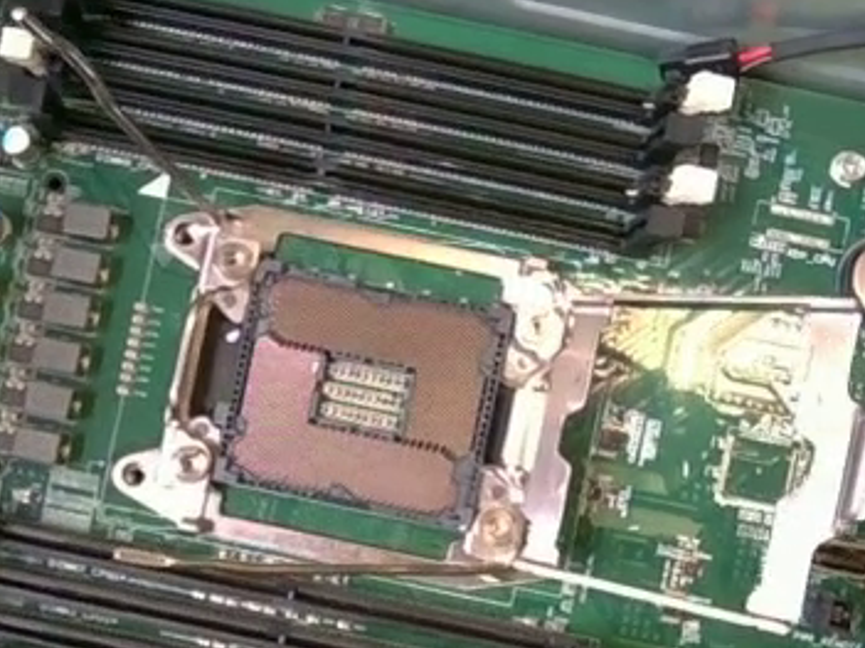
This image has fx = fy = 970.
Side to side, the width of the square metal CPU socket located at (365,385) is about 5.8cm.
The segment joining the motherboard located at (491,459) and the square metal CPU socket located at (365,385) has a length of 3.3cm.
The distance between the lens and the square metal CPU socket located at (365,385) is 22.2cm.
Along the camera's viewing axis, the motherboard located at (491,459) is 22.1cm out.
